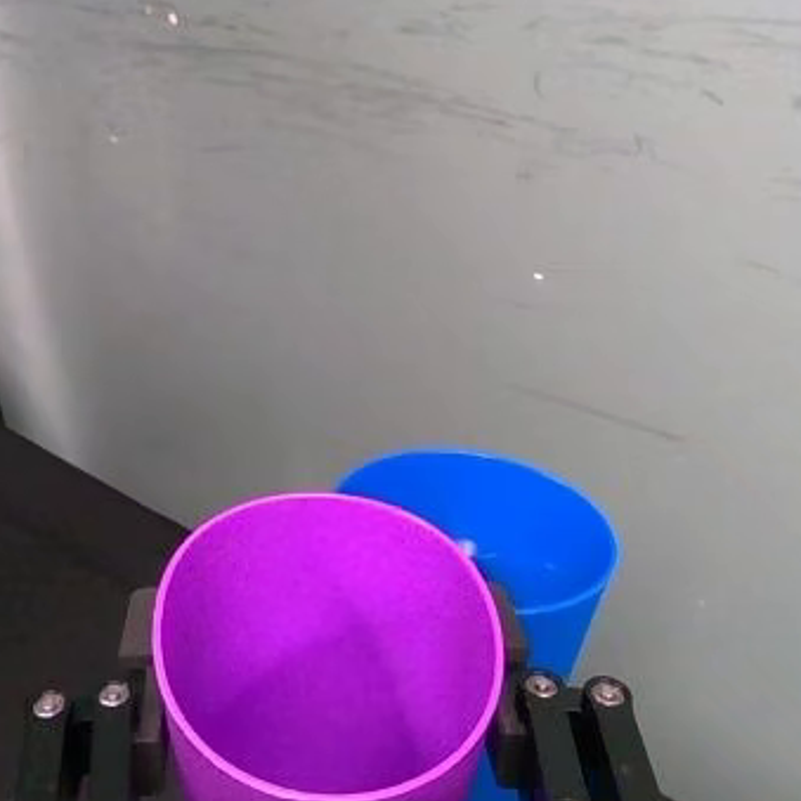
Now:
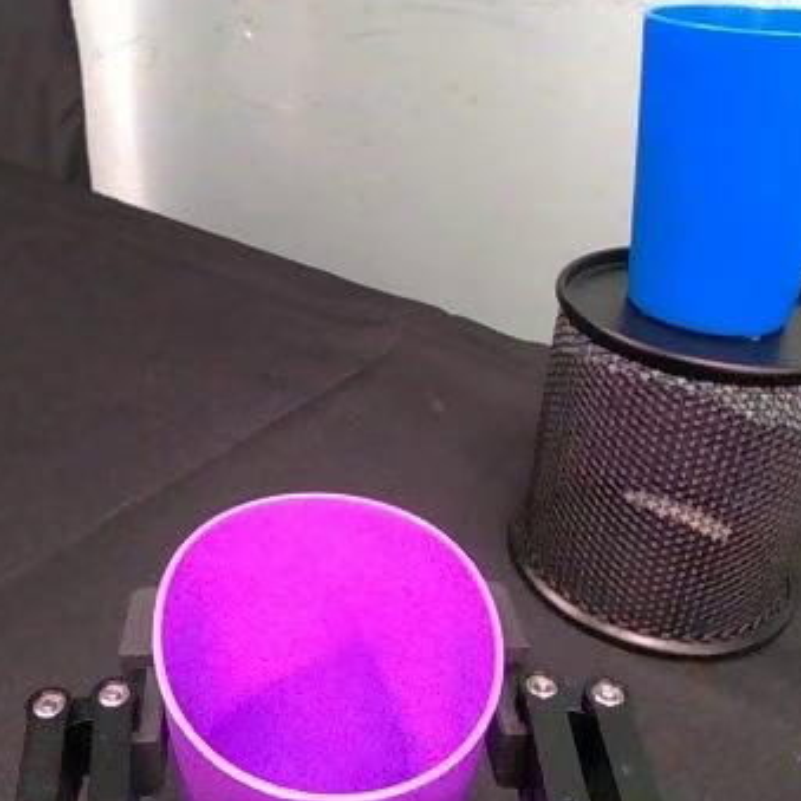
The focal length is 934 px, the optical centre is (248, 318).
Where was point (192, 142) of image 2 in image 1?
[73, 243]
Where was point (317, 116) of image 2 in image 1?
[191, 227]
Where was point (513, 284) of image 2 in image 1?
[401, 409]
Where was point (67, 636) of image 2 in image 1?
out of view
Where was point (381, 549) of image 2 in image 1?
moved
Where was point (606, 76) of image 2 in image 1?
[471, 209]
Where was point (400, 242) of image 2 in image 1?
[286, 358]
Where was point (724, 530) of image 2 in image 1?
out of view
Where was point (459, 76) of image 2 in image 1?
[325, 198]
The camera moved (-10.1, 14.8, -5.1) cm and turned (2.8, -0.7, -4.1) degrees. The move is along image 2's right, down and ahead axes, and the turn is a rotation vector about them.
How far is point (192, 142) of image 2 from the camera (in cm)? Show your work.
Same point in image 1: (73, 243)
Lens distortion: small
Corrected for the turn = (73, 243) rotated by (-2.8, 0.7, 4.1) degrees = (89, 277)
Shift in y = 277 - 142 = 135 px
Pixels from centre = 277 - 318 = -41 px
Depth = (focal length · move down - pixels from centre · move ahead) / shift = (934 · 14.8 - (-41) · (-5.1)) / 135 = (13823.2 - 209.1) / 135 = 13614.1 / 135 = 100.8 cm
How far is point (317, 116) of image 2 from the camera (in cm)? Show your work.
Same point in image 1: (191, 227)
Lens distortion: small
Corrected for the turn = (191, 227) rotated by (-2.8, 0.7, 4.1) degrees = (208, 269)
Shift in y = 269 - 116 = 153 px
Pixels from centre = 269 - 318 = -49 px
Depth = (focal length · move down - pixels from centre · move ahead) / shift = (934 · 14.8 - (-49) · (-5.1)) / 153 = (13823.2 - 249.9) / 153 = 13573.3 / 153 = 88.7 cm
